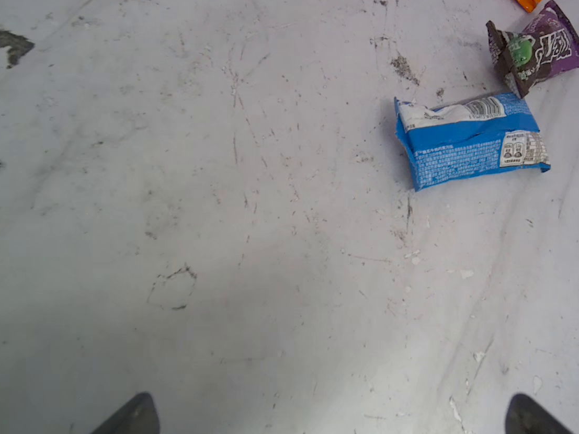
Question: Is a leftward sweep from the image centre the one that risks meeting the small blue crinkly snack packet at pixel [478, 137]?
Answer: no

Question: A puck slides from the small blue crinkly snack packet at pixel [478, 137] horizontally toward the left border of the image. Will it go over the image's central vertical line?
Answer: yes

